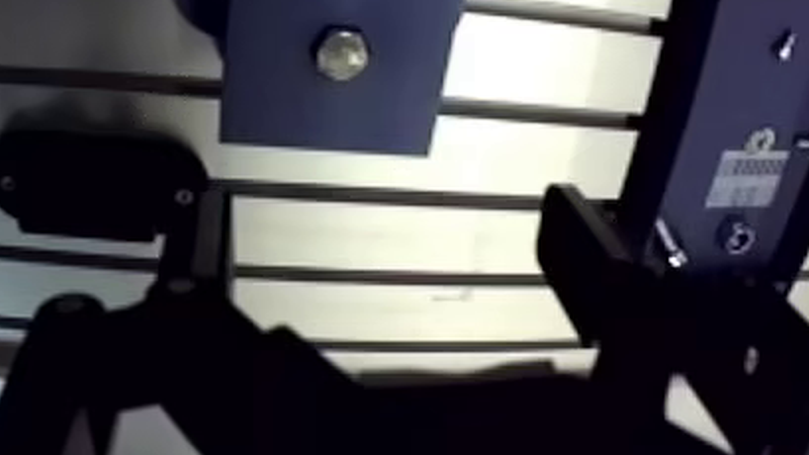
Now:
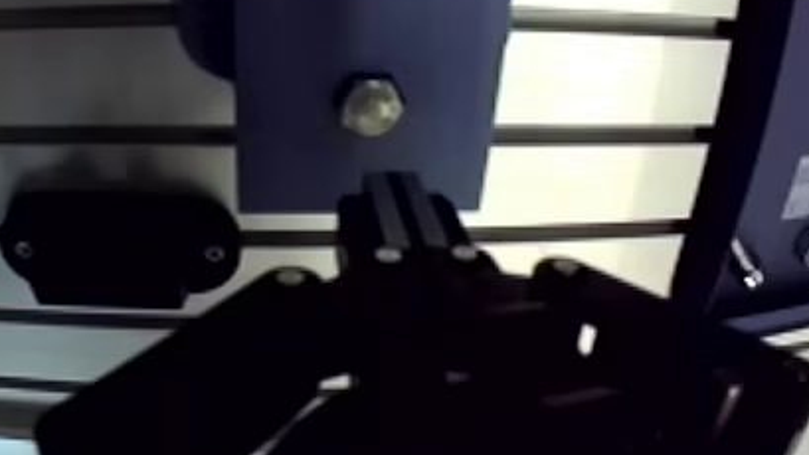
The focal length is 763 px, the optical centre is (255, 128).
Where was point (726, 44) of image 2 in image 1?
[658, 41]
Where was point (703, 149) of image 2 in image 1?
[633, 135]
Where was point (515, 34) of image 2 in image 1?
[467, 15]
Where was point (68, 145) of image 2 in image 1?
[60, 88]
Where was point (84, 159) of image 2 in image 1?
[73, 102]
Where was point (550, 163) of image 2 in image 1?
[492, 136]
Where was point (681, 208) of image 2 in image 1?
[611, 189]
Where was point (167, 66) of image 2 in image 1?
[158, 21]
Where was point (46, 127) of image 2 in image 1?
[41, 71]
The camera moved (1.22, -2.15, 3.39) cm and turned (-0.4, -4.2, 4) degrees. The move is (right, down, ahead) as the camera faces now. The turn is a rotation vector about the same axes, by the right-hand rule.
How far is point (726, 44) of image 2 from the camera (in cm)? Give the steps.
Same point in image 1: (658, 41)
Lens distortion: too large to triangulate
Depth by eye ≈ 27.0 cm
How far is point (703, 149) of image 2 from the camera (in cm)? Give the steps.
Same point in image 1: (633, 135)
Lens distortion: too large to triangulate
Depth by eye ≈ 29.4 cm
